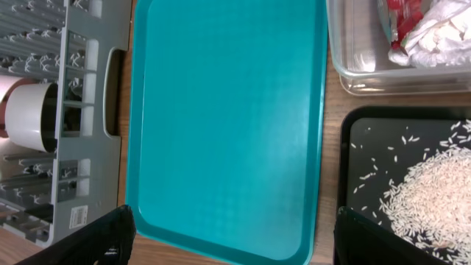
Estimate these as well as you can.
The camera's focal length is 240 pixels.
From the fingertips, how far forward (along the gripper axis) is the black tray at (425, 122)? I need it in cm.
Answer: approximately 15.6 centimeters
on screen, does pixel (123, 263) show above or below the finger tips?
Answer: below
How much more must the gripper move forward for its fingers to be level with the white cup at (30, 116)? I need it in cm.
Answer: approximately 25.4 centimeters
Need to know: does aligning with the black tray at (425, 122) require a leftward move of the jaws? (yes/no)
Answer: no
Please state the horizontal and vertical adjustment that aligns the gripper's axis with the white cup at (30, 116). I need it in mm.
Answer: left by 302 millimeters, down by 54 millimeters
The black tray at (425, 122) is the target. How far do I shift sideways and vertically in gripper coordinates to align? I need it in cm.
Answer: right by 19.8 centimeters, down by 2.2 centimeters
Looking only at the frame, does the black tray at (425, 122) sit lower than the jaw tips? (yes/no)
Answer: no
